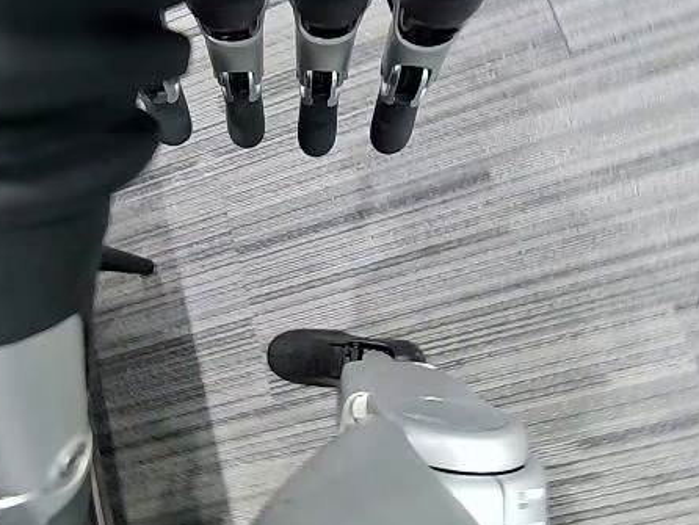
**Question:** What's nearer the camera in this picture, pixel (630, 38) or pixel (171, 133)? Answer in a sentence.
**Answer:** Between pixel (630, 38) and pixel (171, 133), the lens is nearest to pixel (171, 133).

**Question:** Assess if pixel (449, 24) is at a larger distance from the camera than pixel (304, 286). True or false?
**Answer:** False

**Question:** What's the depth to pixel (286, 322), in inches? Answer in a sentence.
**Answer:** From the lens, pixel (286, 322) is about 23.9 inches away.

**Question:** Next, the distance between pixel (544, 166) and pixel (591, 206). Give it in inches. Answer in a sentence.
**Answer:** The 3D distance between pixel (544, 166) and pixel (591, 206) comes to 2.5 inches.

